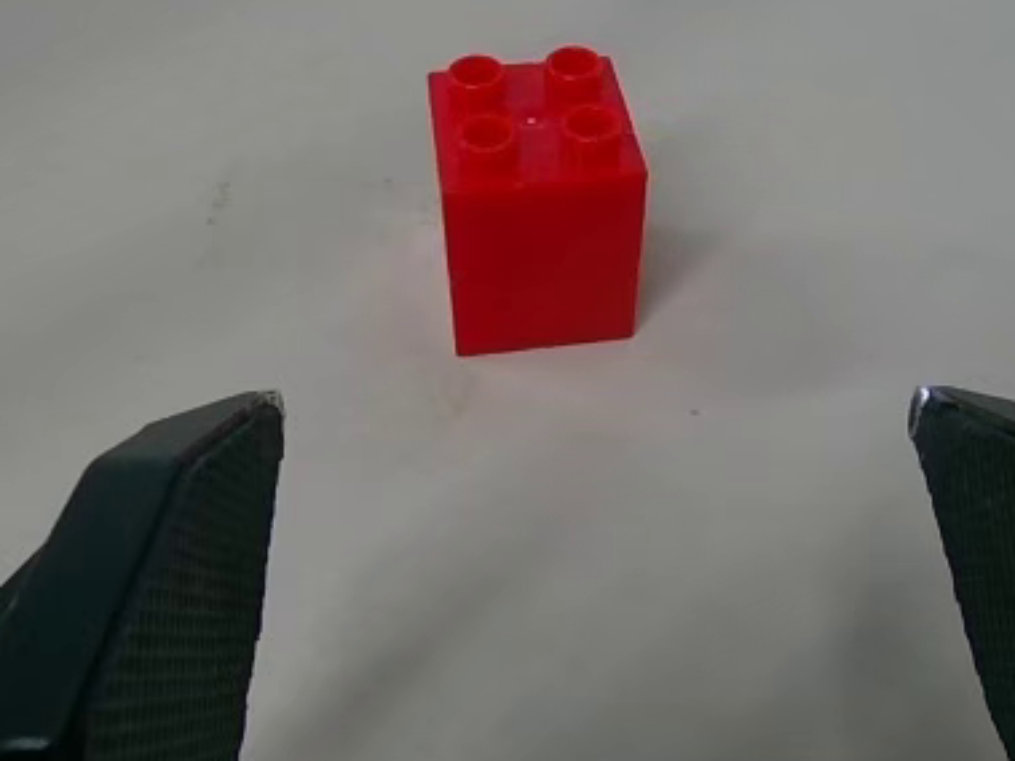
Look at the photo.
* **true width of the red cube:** 0.030 metres
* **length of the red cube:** 0.046 metres
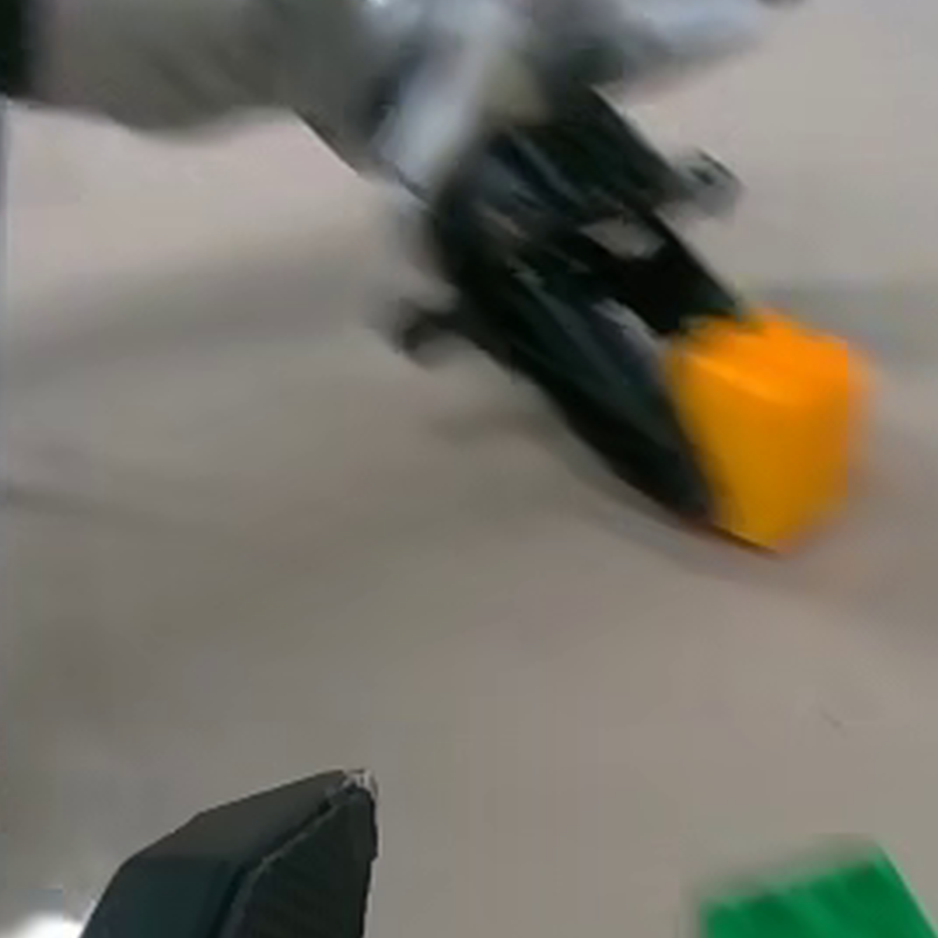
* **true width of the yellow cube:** 0.040 metres
